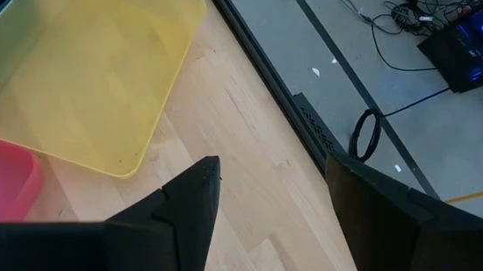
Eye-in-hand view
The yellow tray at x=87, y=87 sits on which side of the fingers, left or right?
left

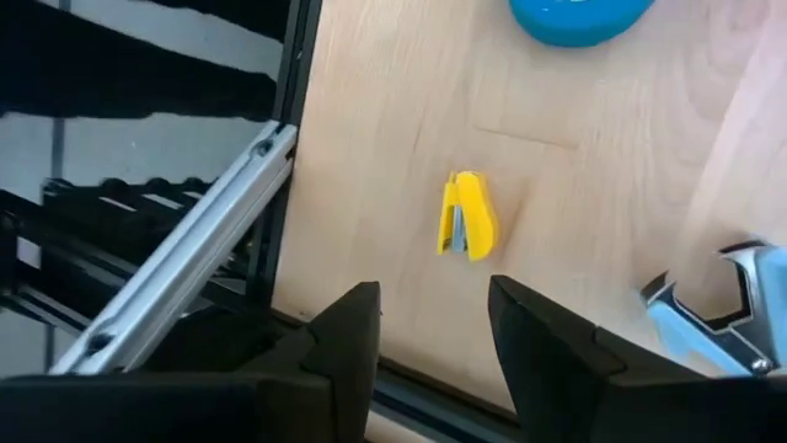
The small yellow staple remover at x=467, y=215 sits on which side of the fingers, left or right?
right

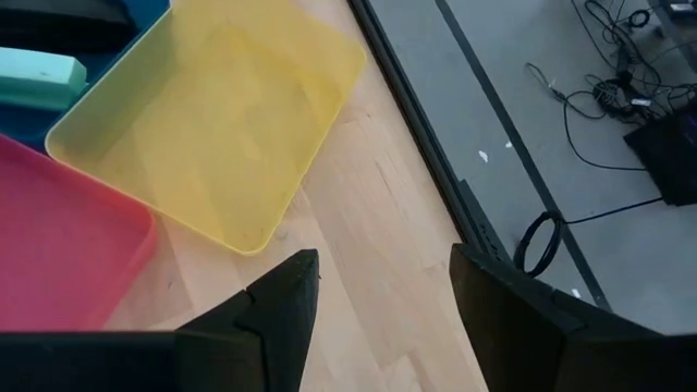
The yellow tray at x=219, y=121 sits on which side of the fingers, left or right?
left

